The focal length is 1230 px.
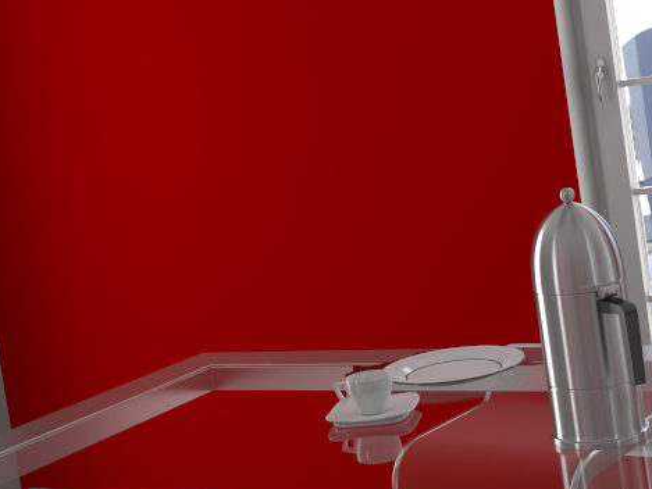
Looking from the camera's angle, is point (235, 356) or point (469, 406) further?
point (235, 356)

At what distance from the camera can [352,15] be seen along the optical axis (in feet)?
12.3

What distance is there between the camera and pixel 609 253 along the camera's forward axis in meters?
1.35

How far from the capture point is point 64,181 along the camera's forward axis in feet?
14.9

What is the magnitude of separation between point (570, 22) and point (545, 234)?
7.35 ft

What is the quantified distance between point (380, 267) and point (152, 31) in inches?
45.5

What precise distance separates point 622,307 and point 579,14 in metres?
2.33

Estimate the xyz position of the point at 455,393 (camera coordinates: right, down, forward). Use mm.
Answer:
(178, 205, 1705)

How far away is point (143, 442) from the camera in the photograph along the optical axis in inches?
67.1

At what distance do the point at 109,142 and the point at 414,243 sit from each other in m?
1.26

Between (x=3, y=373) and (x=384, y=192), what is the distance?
76.2 inches

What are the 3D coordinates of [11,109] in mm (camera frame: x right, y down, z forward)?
(-1176, -509, 4623)

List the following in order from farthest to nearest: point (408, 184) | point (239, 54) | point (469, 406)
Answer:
point (239, 54) > point (408, 184) > point (469, 406)

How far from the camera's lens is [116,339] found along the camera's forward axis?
4532 millimetres

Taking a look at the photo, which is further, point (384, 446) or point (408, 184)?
point (408, 184)

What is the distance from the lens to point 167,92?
4199 mm

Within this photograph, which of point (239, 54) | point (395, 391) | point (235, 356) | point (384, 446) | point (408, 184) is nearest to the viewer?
point (384, 446)

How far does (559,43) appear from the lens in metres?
3.40

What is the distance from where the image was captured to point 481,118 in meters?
3.57

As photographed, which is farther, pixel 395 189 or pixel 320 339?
pixel 320 339

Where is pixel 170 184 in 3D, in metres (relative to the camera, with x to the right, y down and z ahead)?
(-0.54, -0.21, 4.26)

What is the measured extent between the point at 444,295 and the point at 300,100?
0.77m

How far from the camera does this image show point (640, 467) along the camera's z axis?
1.29 m
